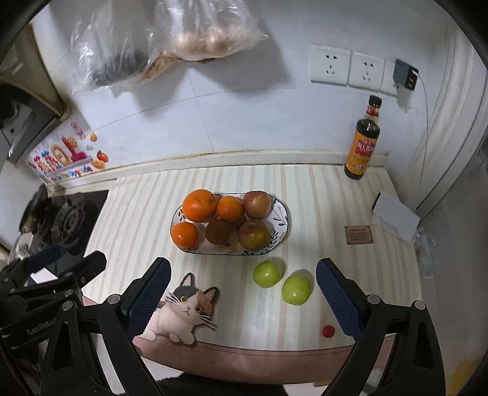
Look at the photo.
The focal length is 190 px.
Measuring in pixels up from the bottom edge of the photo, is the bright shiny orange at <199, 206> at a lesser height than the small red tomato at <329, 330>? No
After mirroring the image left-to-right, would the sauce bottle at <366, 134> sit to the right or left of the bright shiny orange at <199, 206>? Left
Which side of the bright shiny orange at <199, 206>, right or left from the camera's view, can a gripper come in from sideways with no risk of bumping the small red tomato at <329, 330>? Left
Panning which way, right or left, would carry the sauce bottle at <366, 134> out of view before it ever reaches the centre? Left
